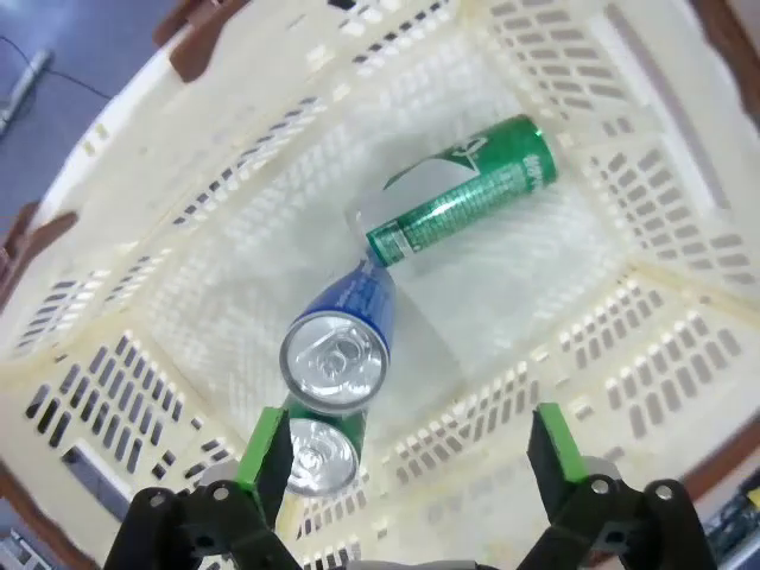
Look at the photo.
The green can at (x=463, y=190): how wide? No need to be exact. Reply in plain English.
49 millimeters or so.
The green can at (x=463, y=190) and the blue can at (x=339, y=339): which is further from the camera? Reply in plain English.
It would be the green can.
